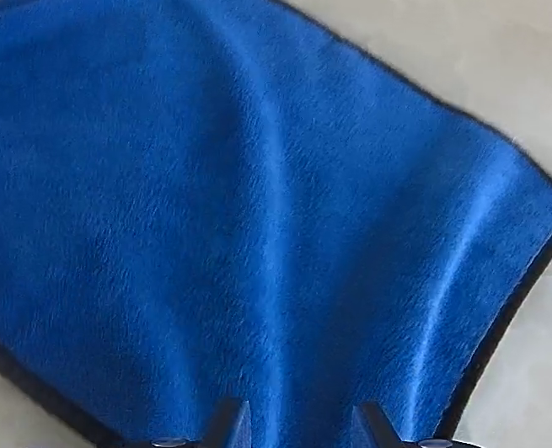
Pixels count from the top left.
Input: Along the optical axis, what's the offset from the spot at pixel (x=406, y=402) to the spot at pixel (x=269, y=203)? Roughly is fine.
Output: Just about 0.04 m.
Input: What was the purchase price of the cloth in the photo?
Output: The purchase price cannot be determined from the photo.
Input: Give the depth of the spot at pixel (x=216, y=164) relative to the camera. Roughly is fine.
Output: 0.30 m, roughly.
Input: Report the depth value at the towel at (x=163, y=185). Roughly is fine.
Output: 0.28 m from the camera.
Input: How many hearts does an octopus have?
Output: An octopus has three hearts.
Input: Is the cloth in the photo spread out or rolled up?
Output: Spread out, with some ripples
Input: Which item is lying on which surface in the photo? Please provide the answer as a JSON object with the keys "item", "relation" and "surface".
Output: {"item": "blue cloth with dark edging", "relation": "on", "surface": "pale grey surface"}
